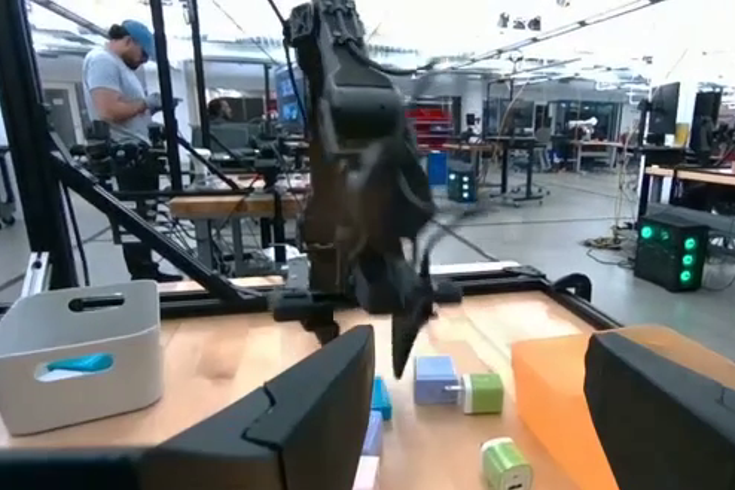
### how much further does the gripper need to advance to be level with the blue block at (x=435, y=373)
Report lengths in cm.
roughly 33.0 centimetres

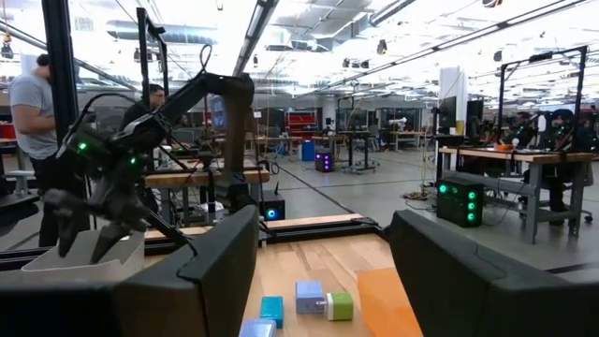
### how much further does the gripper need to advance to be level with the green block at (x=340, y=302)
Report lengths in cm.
roughly 26.3 centimetres

